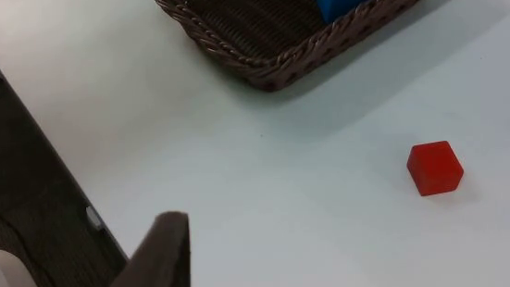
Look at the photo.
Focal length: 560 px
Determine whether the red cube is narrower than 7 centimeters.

Yes.

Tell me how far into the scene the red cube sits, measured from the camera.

Roughly 42.7 centimeters.

